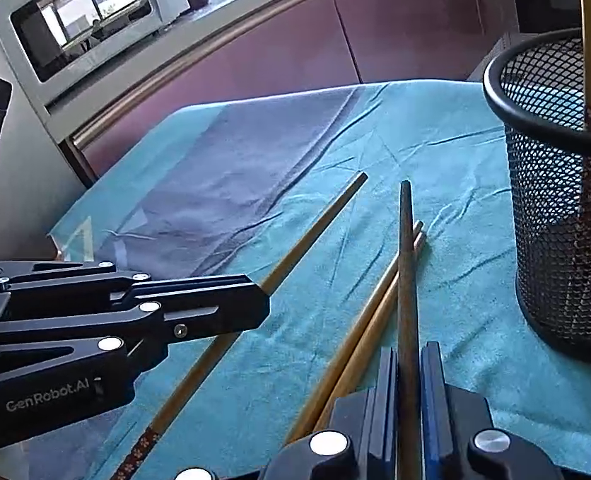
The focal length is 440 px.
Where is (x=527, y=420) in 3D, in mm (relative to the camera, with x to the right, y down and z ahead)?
(77, 63, 125)

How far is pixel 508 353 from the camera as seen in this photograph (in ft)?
0.483

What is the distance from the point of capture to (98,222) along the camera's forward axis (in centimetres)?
40.1

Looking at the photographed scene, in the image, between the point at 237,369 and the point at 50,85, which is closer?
the point at 237,369

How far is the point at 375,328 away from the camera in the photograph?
0.178 meters

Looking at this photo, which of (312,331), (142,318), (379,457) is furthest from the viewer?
(312,331)

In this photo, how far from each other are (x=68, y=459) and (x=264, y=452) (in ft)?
0.433

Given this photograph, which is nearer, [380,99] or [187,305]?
[187,305]

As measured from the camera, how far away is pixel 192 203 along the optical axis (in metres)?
0.338

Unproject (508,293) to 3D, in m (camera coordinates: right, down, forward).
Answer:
(0.089, 0.023, 0.167)

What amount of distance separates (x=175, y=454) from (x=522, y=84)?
0.675 feet

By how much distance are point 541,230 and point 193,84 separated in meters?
0.744

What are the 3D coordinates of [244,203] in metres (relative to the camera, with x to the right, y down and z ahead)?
(-0.036, -0.025, 0.303)

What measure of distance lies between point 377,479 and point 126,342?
0.283 feet

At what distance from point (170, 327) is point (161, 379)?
91 millimetres

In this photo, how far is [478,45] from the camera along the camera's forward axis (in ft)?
5.773

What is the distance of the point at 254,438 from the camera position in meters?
0.168

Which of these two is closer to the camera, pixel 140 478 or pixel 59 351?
pixel 59 351

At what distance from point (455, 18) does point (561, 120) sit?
174.2 cm

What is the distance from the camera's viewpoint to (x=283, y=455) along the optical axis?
0.076m

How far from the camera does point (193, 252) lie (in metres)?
0.287

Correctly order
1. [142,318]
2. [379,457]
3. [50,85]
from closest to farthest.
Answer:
[379,457] → [142,318] → [50,85]

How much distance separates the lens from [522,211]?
0.408ft
